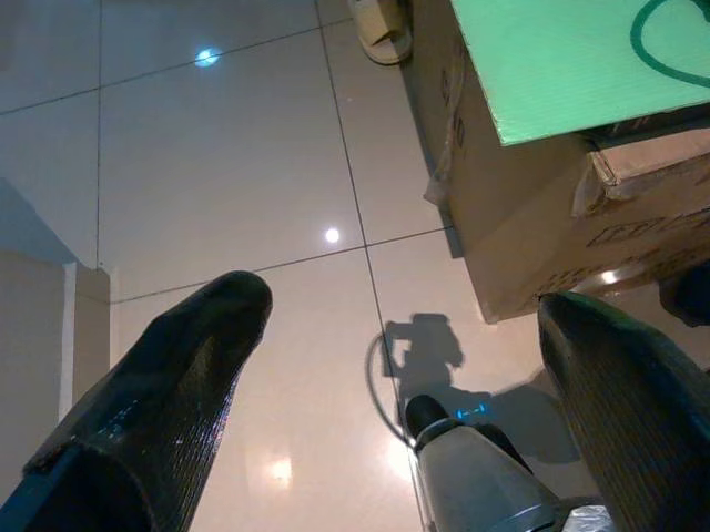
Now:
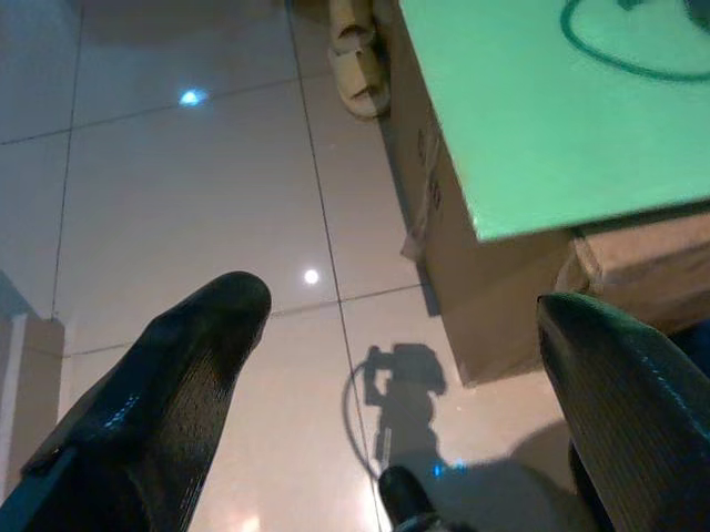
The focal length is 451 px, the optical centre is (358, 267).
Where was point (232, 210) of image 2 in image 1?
[259, 161]
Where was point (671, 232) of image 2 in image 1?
[684, 141]
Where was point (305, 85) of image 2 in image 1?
[326, 35]
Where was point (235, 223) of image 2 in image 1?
[263, 173]
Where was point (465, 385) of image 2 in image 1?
[487, 321]
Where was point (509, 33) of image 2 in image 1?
out of view
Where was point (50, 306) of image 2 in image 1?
[95, 257]
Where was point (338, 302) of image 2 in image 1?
[364, 246]
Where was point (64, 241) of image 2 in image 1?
[103, 195]
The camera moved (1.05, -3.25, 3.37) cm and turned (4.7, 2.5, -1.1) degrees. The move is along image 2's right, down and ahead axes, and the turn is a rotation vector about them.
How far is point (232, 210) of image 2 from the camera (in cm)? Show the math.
Same point in image 1: (259, 161)
Lens distortion: small
Without the rotation = (259, 161) rotated by (-4.7, -2.5, 1.1) degrees = (242, 196)
Shift in y = 196 - 210 = -14 px
Pixels from centre = 196 - 267 = -71 px
Depth = (focal length × move down - pixels from centre × move ahead) / shift = (451 × (-3.25) - (-71) × 3.37) / (-14) = (-1465.75 - (-239.27)) / (-14) = -1226.48 / (-14) = 87.6 cm
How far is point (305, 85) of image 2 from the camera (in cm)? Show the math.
Same point in image 1: (326, 35)
Lens distortion: small
Without the rotation = (326, 35) rotated by (-4.7, -2.5, 1.1) degrees = (312, 79)
Shift in x = 312 - 305 = 7 px, too small to triangulate
Depth by eye ≈ 96.2 cm
